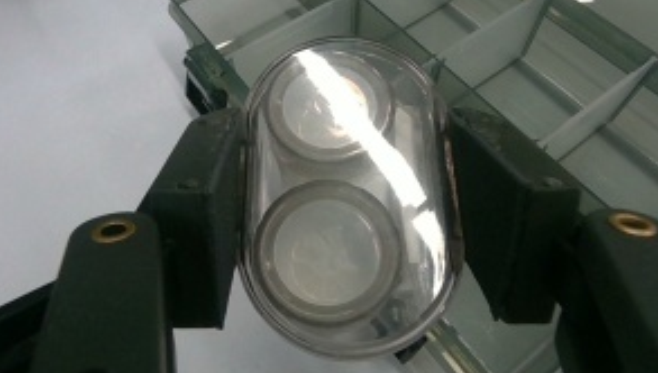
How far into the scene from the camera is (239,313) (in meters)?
0.179

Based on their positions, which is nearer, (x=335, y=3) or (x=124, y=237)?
(x=124, y=237)

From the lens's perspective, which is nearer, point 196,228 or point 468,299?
point 196,228

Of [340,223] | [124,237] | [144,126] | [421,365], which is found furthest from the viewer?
[144,126]

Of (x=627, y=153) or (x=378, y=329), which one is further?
(x=627, y=153)

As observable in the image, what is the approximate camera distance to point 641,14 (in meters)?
0.246

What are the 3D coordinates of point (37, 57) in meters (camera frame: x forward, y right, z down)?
(0.238, -0.148, -0.066)

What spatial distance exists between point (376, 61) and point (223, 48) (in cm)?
16.2

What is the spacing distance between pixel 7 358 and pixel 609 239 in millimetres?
82

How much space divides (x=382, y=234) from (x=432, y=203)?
0.037ft

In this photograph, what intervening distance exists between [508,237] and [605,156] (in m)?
0.156

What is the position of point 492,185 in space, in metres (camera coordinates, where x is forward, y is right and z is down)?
(0.082, 0.027, 0.000)

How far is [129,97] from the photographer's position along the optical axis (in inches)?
8.86

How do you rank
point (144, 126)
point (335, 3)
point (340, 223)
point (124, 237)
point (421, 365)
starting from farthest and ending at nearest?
point (144, 126), point (335, 3), point (421, 365), point (340, 223), point (124, 237)

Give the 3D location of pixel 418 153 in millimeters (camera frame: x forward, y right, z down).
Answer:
(92, 17, -6)

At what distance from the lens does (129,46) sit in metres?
0.240

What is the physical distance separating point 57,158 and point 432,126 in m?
0.182

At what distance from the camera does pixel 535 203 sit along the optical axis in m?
0.074

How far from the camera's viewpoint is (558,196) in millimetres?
73

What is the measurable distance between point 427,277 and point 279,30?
13.1cm

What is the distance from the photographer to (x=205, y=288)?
79mm

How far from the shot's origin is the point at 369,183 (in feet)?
0.289

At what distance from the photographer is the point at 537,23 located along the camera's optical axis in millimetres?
211
